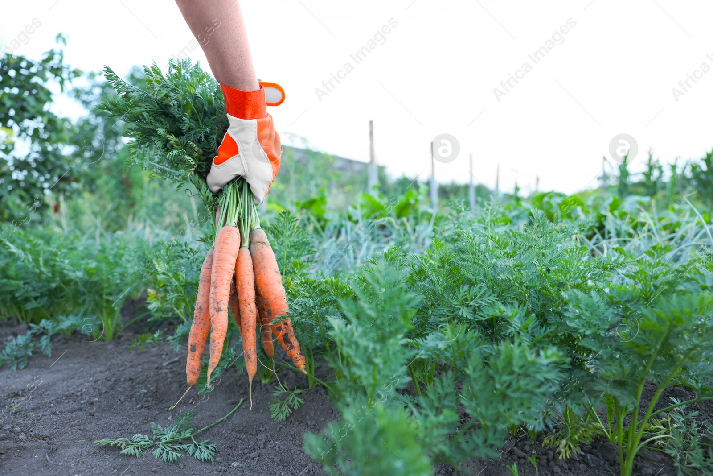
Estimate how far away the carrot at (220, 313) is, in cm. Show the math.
Opposite edges: (232, 226), (207, 382)
Actual size ≈ 19.0 cm
Size in pixels = √((232 - 207)² + (382 - 226)²) = 158 px
Focal length ≈ 800 px
Depth = focal length · actual size / size in pixels = 800 · 19.0 / 158 = 96.2 cm
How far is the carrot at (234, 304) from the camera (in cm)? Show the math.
Opposite edges: (233, 277), (240, 332)
Actual size ≈ 7.1 cm
Size in pixels = √((240 - 233)² + (332 - 277)²) = 55 px
Depth = focal length · actual size / size in pixels = 800 · 7.1 / 55 = 103.3 cm
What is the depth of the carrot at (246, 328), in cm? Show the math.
Opposite edges: (239, 249), (251, 407)
Actual size ≈ 19.5 cm
Size in pixels = √((251 - 239)² + (407 - 249)²) = 158 px
Depth = focal length · actual size / size in pixels = 800 · 19.5 / 158 = 98.7 cm
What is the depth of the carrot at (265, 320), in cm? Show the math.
Opposite edges: (257, 291), (267, 355)
Actual size ≈ 8.2 cm
Size in pixels = √((267 - 257)² + (355 - 291)²) = 65 px
Depth = focal length · actual size / size in pixels = 800 · 8.2 / 65 = 100.9 cm
